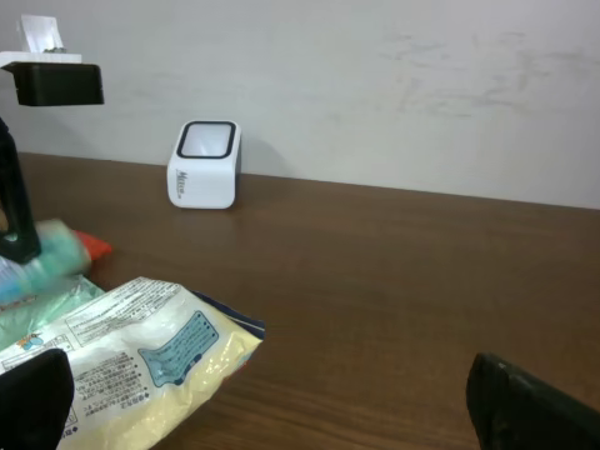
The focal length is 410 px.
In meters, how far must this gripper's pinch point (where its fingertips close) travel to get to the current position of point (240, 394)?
0.22

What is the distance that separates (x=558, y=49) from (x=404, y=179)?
0.24 metres

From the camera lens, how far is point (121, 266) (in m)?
0.42

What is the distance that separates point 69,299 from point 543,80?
1.922ft

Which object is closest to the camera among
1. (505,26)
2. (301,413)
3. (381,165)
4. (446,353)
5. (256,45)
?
(301,413)

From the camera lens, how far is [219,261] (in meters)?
0.44

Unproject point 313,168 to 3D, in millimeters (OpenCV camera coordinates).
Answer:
(19, -89, 636)

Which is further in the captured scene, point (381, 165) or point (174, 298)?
point (381, 165)

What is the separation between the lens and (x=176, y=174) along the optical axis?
1.706ft

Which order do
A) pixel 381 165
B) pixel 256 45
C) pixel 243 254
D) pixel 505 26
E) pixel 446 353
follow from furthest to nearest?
pixel 381 165
pixel 256 45
pixel 505 26
pixel 243 254
pixel 446 353

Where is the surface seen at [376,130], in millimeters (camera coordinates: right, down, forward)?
(109, -135, 591)

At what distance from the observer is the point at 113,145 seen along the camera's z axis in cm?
68.4

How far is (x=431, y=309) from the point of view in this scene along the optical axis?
38.6cm

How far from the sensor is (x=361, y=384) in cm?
30.6

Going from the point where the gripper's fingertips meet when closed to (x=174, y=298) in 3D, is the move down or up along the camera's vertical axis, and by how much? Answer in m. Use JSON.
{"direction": "down", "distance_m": 0.023}

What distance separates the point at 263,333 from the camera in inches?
10.86

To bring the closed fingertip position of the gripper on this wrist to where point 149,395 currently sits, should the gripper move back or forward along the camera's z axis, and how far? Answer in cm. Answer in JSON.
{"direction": "forward", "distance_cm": 15.6}

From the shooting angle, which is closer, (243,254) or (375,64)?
(243,254)

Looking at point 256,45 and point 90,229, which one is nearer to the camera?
point 90,229

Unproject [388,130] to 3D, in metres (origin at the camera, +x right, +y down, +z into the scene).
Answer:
(0.124, -0.134, 0.588)

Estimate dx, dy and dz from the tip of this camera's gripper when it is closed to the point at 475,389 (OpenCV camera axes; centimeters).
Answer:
(4.8, 0.3, 0.1)

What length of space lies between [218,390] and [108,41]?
56.1 cm

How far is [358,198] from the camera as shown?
0.59m

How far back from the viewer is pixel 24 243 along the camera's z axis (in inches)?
9.66

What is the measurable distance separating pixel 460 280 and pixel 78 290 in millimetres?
364

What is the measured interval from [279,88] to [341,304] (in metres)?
0.35

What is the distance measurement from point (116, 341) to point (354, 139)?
17.33 inches
